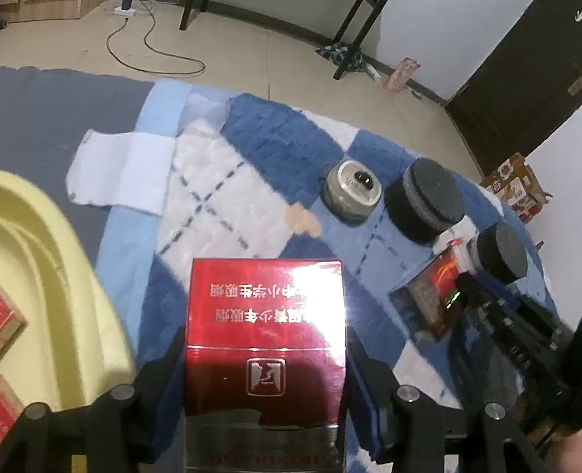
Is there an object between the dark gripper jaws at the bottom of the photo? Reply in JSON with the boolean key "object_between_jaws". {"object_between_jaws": true}
Tell me the distance from the viewpoint to the yellow tray at (x=65, y=245). I need it in meters. Answer in JSON. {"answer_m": 0.123}
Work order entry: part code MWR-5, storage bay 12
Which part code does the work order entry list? MWR-5
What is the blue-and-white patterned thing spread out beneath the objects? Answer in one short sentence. It is a patterned cloth, like a quilt.
Tell me how far into the scene the red cigarette pack at (x=265, y=366) sits, measured from the camera. I need it in meters. Answer in JSON. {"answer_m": 0.094}
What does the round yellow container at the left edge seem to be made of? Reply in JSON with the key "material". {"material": "plastic"}
